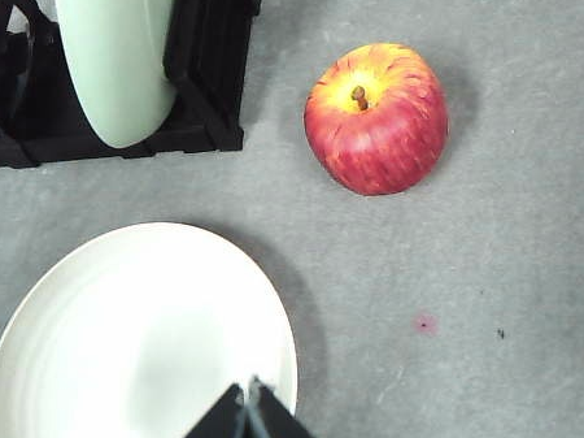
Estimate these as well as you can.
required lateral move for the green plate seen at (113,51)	left
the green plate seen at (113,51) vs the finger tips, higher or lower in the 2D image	higher
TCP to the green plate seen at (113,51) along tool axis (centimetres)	18
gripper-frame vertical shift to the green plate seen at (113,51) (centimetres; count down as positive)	-7
